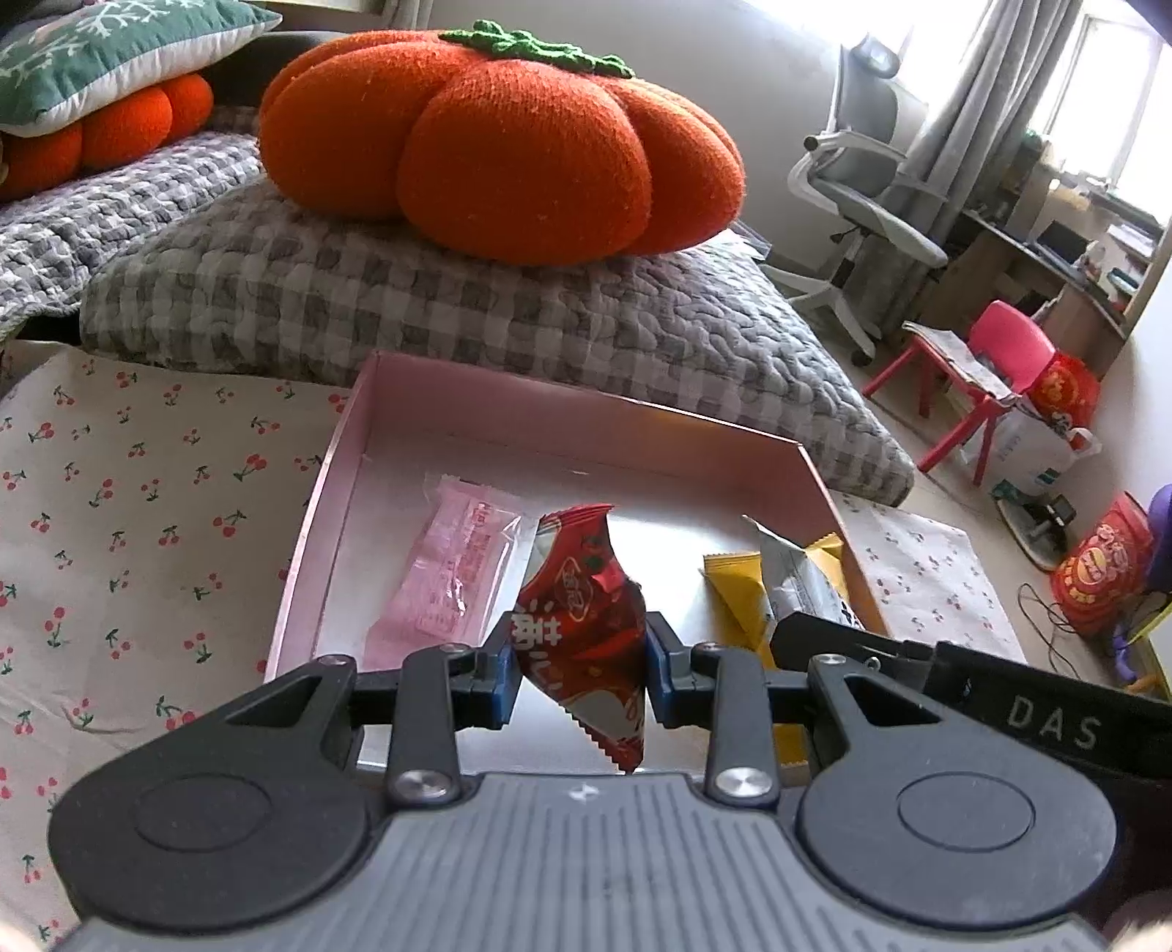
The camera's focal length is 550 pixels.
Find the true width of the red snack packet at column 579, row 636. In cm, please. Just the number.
3.1
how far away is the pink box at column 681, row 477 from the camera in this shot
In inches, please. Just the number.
12.6
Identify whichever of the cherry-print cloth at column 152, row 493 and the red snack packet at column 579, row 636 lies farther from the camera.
cherry-print cloth
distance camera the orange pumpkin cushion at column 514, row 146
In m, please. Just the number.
0.231
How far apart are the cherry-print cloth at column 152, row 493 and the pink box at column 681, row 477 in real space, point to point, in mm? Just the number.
293
